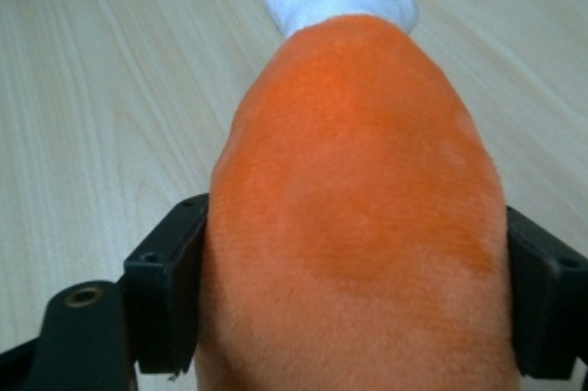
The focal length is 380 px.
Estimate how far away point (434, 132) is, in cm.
7.7
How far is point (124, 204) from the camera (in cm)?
14.8
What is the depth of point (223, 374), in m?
0.073
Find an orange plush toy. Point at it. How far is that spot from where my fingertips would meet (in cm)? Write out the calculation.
Where the fingertips would meet: pixel (331, 211), depth: about 11.2 cm
Orange plush toy: pixel (352, 207), depth: about 6.8 cm
Ahead = object depth - fingertip depth = 6.8 - 11.2 = -4.4 cm
Right of the fingertips: about 0.0 cm
Down from the fingertips: about -0.3 cm
Total distance = sqrt(ahead^2 + right^2 + down^2) = sqrt((-4.4)^2 + 0.0^2 + (-0.3)^2) = 4.4 cm
